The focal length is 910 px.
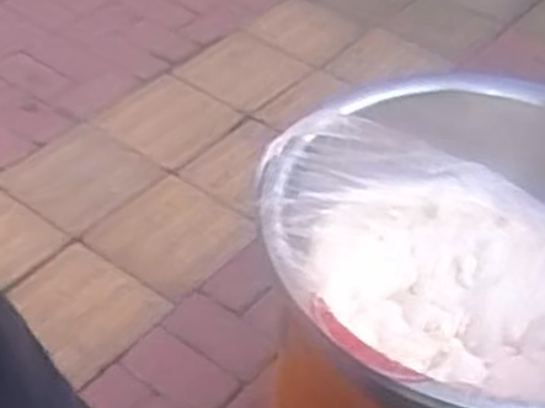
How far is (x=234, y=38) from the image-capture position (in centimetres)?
235.9

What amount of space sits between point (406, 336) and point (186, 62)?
1764mm

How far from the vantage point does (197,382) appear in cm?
158.5

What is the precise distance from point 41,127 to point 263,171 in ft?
4.792

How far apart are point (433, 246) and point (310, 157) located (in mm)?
137

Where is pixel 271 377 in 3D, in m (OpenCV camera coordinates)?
(-0.002, 0.293, 1.539)

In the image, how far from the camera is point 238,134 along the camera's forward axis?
2.036 meters

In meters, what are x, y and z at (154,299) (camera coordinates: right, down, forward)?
(-0.217, 0.176, 1.713)

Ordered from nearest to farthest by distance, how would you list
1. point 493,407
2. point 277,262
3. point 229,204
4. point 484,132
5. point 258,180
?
point 493,407
point 277,262
point 258,180
point 484,132
point 229,204

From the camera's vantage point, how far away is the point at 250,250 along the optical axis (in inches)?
68.25

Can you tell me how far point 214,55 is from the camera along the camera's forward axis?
93.23 inches

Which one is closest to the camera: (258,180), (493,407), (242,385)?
(493,407)

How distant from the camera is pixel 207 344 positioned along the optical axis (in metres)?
1.639

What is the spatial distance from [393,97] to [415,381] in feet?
1.189

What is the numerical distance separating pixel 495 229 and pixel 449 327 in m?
0.117

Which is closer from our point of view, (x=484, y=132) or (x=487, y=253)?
(x=487, y=253)

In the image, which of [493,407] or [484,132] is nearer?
[493,407]

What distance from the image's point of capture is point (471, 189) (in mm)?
786

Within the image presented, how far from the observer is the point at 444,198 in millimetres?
794

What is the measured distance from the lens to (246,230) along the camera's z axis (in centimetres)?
180.0

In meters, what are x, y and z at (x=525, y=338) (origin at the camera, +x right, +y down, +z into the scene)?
(0.200, 0.106, 0.706)

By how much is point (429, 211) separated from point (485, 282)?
0.277 ft
